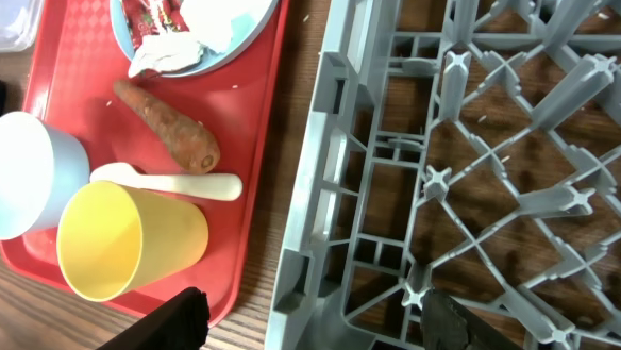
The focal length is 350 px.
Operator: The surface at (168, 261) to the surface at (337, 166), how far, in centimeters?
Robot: approx 13.9 centimeters
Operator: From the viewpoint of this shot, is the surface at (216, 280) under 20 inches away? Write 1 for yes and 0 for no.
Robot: 1
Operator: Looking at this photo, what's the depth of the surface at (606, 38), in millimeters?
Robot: I'd say 201 millimeters.
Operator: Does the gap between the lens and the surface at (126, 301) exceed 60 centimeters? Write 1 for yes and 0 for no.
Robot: 0
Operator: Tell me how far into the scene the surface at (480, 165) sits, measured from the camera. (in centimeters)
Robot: About 22.9 centimeters.
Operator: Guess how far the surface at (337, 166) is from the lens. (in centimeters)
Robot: It's about 19.6 centimeters away.
